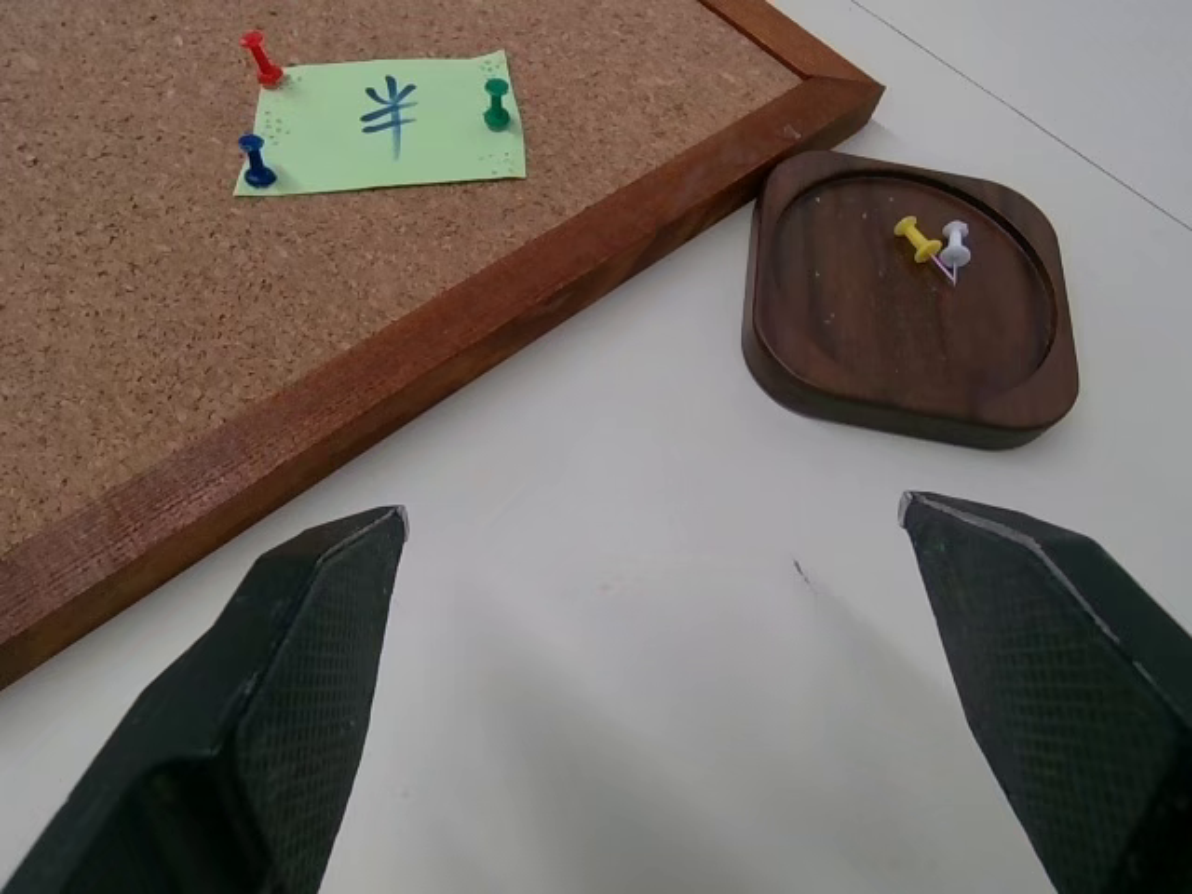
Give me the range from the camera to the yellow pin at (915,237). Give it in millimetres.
roughly 206 millimeters
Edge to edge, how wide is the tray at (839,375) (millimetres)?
roughly 90 millimeters
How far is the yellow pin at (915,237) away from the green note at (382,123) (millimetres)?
roughly 156 millimeters
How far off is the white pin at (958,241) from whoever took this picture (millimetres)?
roughly 206 millimeters
